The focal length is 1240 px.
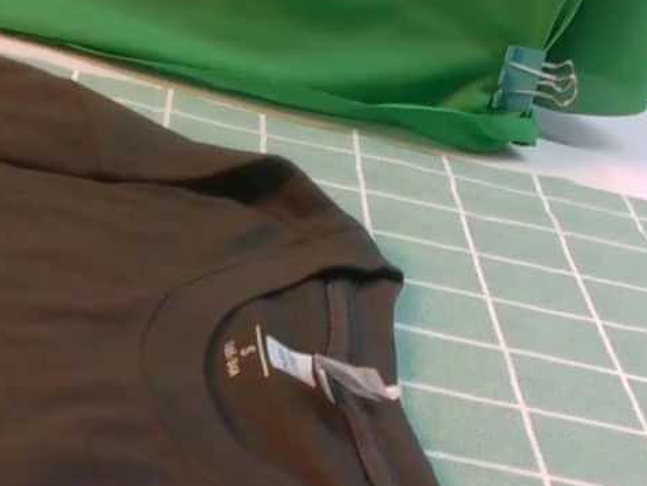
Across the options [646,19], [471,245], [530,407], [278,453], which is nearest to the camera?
[278,453]

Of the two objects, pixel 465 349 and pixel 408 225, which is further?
pixel 408 225

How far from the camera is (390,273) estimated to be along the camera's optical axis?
0.519m

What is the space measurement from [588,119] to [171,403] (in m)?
0.467

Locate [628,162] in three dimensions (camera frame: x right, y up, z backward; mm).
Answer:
(175, 45, -740)

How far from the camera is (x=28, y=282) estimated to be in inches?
17.36

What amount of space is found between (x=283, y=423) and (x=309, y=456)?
0.017 meters

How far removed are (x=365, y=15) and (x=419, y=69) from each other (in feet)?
0.132

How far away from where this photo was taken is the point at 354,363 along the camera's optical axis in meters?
0.452

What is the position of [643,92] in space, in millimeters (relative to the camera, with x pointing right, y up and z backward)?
(181, 84, -738)

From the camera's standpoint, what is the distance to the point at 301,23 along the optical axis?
2.225 feet

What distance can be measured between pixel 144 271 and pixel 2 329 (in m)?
0.075

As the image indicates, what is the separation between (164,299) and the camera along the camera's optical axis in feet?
1.490

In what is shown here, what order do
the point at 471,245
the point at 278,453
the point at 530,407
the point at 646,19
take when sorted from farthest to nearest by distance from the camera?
the point at 646,19
the point at 471,245
the point at 530,407
the point at 278,453

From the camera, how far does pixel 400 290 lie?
20.30 inches

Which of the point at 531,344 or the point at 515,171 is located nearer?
the point at 531,344

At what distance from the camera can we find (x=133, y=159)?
54.5 cm

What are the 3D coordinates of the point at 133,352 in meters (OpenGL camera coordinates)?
(-0.065, -0.037, -0.419)

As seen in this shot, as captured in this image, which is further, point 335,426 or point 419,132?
point 419,132

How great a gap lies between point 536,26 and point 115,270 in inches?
12.48

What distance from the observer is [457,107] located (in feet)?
2.276

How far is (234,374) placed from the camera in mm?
424

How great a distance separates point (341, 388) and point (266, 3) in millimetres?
302
